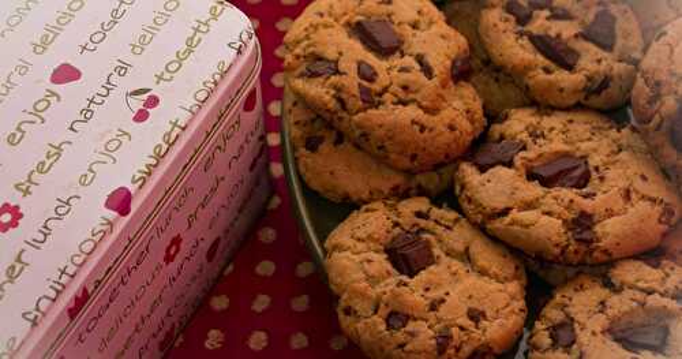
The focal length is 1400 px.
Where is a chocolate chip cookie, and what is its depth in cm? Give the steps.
Location: (349, 163)
Opposite edges: (291, 135), (434, 195)
Apparent size = sqrt((434 - 291)**2 + (195 - 135)**2) = 155 px
Actual size ~ 5.5 cm
Depth = focal length * actual size / apparent size = 1400 * 5.5 / 155 = 49.7 cm
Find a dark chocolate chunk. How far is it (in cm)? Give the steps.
Location: (562, 172)
Opposite edges: (528, 174), (589, 172)
Apparent size = sqrt((589 - 528)**2 + (174 - 172)**2) = 61 px
Actual size ~ 2.1 cm
Depth = focal length * actual size / apparent size = 1400 * 2.1 / 61 = 48.2 cm
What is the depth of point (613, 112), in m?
0.498
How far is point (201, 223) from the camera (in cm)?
49.6
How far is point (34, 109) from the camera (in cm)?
45.7
